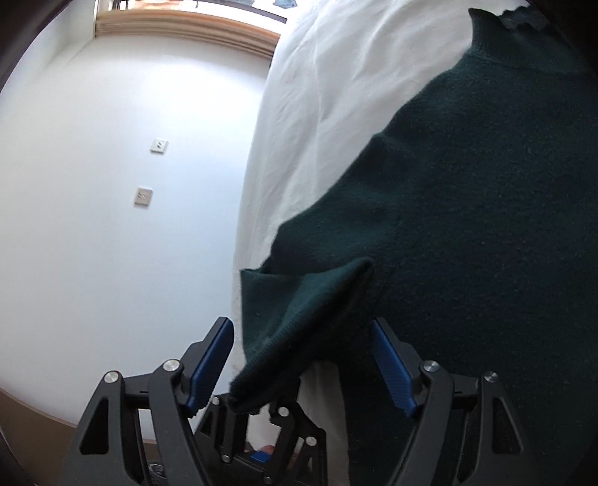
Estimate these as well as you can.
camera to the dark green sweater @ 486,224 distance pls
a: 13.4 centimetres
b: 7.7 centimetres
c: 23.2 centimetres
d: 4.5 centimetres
b

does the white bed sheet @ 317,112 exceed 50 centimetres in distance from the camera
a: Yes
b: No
b

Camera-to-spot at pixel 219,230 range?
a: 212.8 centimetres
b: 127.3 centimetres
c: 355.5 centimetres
b

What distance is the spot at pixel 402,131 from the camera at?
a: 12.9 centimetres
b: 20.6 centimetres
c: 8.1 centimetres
a

